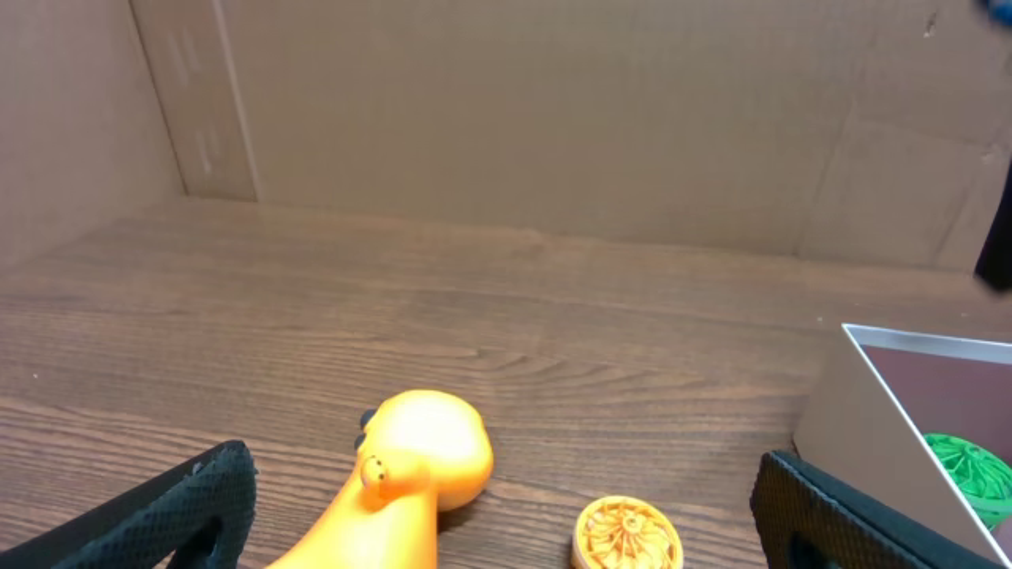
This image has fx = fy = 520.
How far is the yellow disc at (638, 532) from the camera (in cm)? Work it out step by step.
Physical size: about 5.0 cm
Opposite edges: (574, 532), (675, 532)
Size in pixels = 675 - 574 = 101 px
Distance = focal length * physical size / size in pixels = 520 * 5.0 / 101 = 25.7 cm
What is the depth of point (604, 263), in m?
0.554
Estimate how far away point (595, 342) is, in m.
0.427
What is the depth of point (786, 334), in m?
0.448
